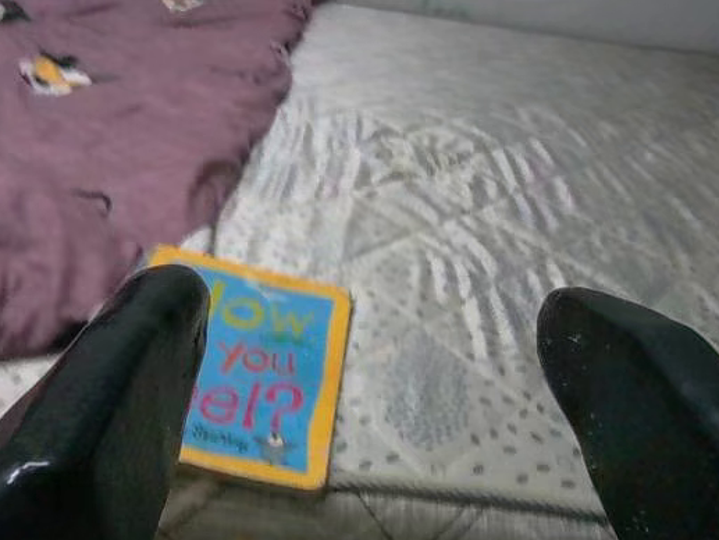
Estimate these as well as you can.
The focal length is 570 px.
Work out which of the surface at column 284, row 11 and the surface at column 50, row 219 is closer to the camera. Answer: the surface at column 50, row 219
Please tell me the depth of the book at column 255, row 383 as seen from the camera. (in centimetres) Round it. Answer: 36 cm
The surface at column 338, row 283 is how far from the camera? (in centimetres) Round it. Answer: 47 cm
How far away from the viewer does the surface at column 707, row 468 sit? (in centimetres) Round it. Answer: 6 cm
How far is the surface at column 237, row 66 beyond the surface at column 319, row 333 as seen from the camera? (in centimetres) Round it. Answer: 39 cm
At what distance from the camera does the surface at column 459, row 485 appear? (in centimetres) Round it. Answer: 33 cm
